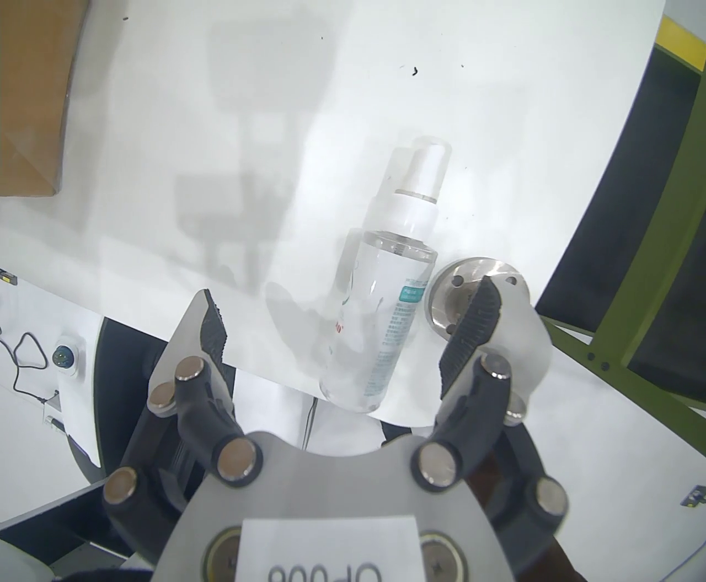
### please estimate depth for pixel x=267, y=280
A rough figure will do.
Its depth is about 17 cm.

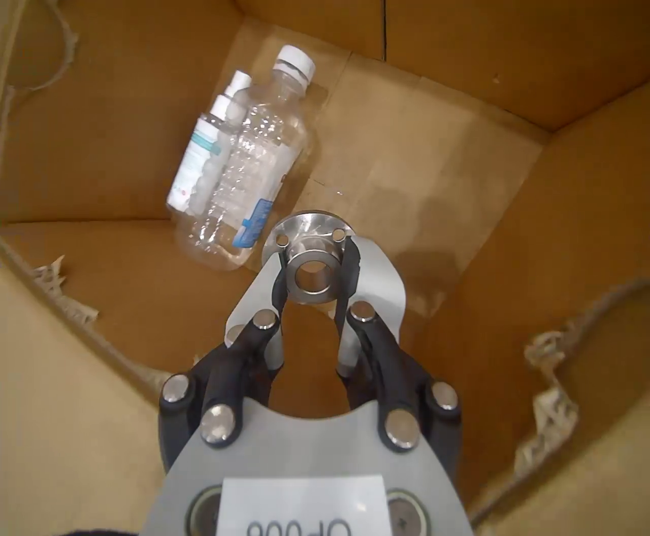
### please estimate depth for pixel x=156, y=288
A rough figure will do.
Its depth is about 17 cm.

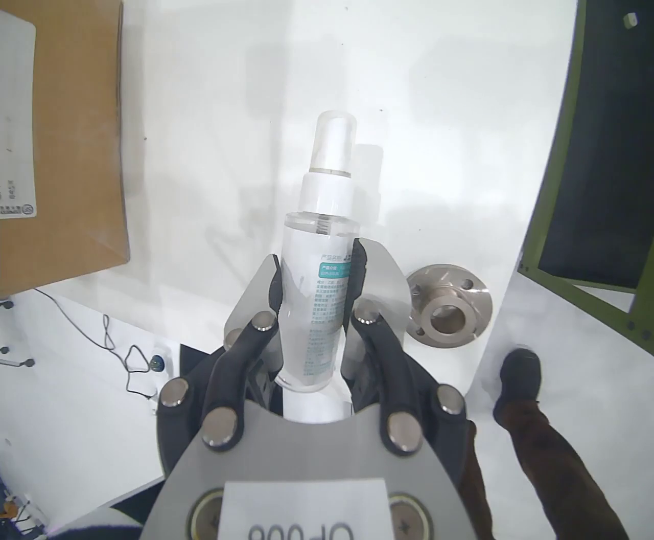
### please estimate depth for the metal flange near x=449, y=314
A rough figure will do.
Its depth is about 15 cm.

